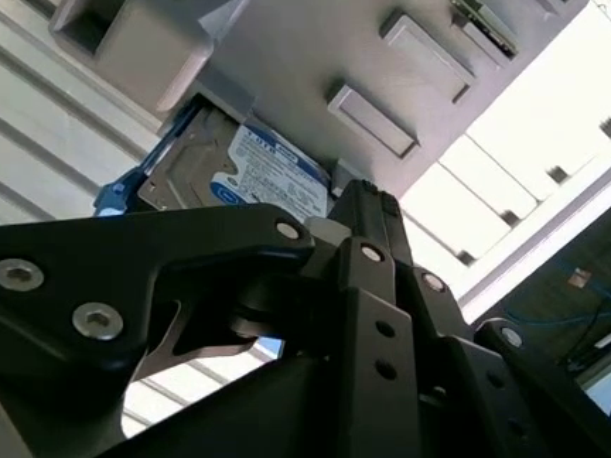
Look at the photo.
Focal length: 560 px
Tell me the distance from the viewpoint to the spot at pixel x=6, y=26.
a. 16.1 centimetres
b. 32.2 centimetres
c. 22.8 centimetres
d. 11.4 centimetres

b

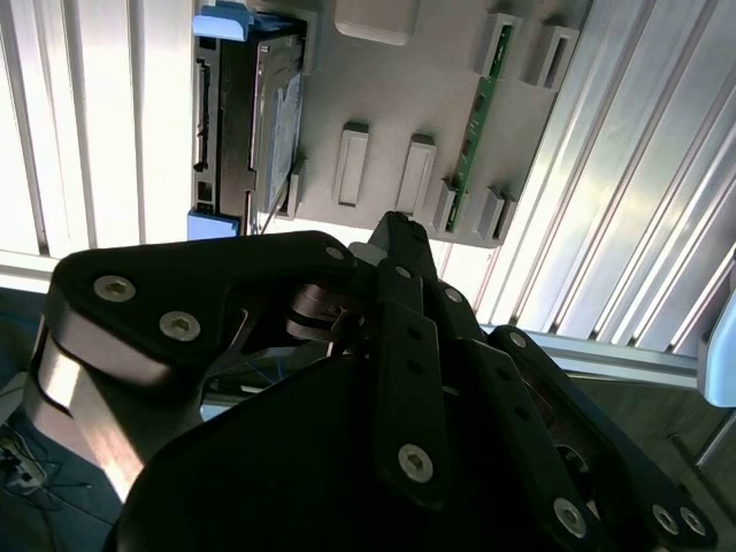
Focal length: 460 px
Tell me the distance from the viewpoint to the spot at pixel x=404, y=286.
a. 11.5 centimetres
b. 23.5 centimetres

a

